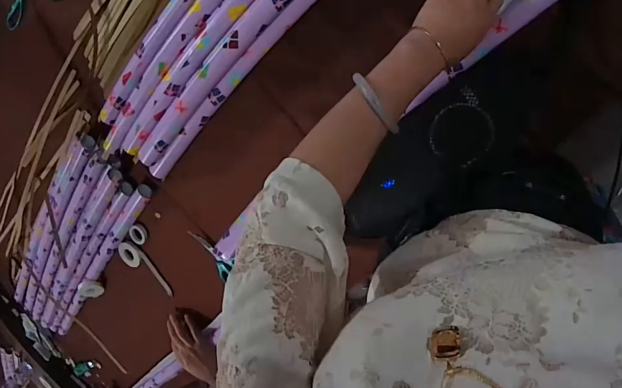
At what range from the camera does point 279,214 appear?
0.310 m

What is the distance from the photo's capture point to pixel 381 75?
348mm

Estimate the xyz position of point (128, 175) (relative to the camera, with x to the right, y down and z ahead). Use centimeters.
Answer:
(-31.1, -2.4, 63.3)

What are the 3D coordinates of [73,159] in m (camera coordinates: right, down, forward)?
(-0.433, -0.048, 0.631)

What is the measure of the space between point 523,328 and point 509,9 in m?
0.351

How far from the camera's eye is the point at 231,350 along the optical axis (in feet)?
0.873

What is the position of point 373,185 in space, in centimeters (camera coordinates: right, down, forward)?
(7.6, -1.0, 48.9)

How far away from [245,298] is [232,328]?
2.5cm

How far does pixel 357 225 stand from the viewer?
51.8 cm

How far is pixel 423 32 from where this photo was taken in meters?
0.354

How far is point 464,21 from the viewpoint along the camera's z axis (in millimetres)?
348

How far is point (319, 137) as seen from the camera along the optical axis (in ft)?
1.128

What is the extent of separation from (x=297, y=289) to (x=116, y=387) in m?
1.057

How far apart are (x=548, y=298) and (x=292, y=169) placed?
0.715 ft

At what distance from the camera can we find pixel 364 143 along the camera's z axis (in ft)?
1.132

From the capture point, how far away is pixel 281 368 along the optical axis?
25.5 cm
